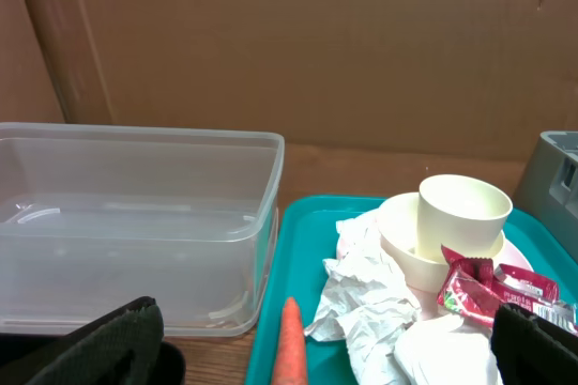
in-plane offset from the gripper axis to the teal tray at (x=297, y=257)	3.3 cm to the left, 14.4 cm down.
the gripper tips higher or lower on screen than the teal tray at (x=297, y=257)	Lower.
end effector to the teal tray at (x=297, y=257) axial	22.2 cm.
